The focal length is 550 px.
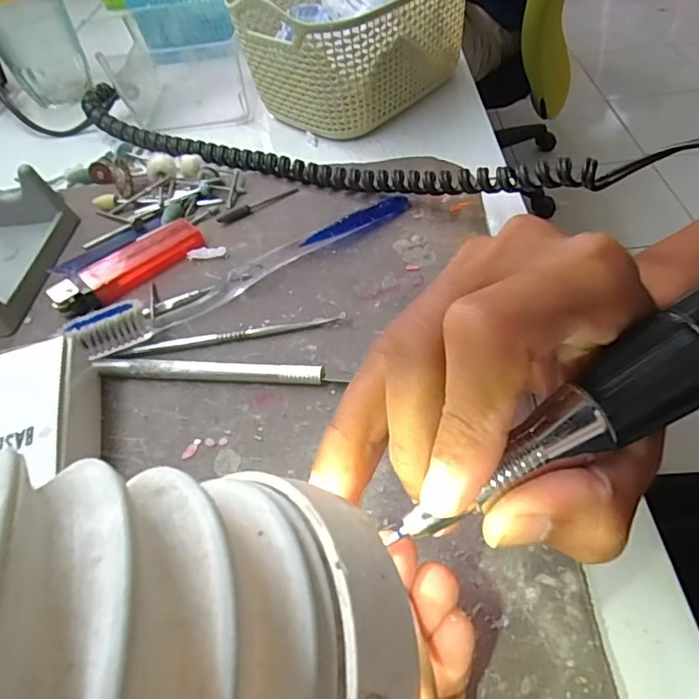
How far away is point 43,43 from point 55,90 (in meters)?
0.04

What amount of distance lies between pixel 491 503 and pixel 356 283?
0.17 metres

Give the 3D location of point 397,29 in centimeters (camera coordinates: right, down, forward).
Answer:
(3.1, -20.6, 33.2)

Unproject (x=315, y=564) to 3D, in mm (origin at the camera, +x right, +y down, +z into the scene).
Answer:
(-4, 30, 83)

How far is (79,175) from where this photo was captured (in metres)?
0.38

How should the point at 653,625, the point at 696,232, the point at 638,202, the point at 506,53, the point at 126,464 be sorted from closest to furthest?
the point at 653,625 → the point at 126,464 → the point at 696,232 → the point at 506,53 → the point at 638,202

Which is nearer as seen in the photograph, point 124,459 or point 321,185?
point 124,459

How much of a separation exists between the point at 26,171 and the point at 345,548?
32.2 centimetres

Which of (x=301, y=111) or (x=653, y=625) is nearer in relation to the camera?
(x=653, y=625)

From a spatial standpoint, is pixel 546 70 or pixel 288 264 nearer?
pixel 288 264

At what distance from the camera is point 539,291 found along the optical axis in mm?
119

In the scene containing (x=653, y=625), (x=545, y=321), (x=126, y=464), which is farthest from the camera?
(x=126, y=464)

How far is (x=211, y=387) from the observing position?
0.830 feet

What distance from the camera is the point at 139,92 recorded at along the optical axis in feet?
1.41

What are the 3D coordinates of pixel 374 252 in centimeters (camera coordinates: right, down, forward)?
(1.5, -5.3, 29.5)

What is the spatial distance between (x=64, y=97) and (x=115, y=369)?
1.070 feet

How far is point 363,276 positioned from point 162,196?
15.2 cm

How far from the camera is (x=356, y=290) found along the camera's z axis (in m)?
0.28

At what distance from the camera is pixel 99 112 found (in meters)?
0.41

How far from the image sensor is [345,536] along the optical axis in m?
0.09

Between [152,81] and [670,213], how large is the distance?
1501 millimetres

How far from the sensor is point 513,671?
168 millimetres

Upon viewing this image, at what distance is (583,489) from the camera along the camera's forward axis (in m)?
0.12
